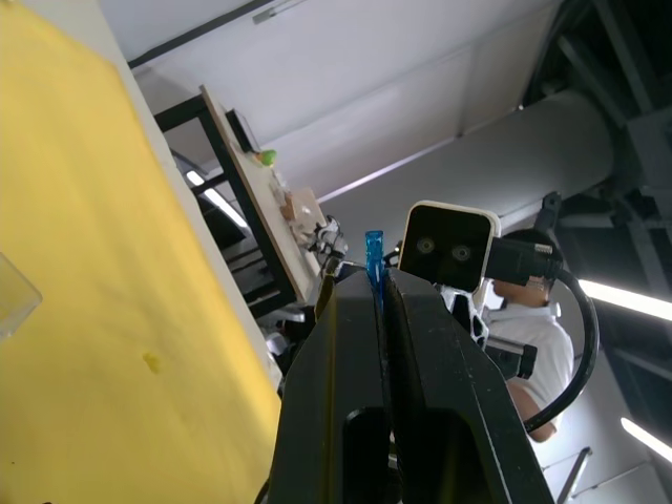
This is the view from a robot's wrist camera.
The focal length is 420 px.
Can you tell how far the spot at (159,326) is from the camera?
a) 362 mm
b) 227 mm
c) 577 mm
a
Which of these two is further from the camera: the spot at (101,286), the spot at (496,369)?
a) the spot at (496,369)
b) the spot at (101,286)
b
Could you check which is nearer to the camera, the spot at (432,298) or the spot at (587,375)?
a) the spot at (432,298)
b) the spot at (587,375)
a
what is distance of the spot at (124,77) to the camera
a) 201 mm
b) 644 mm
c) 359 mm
b
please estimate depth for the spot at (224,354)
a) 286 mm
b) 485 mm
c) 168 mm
b
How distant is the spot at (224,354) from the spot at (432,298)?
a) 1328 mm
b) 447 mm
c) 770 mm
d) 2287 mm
b
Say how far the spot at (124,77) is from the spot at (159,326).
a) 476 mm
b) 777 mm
a
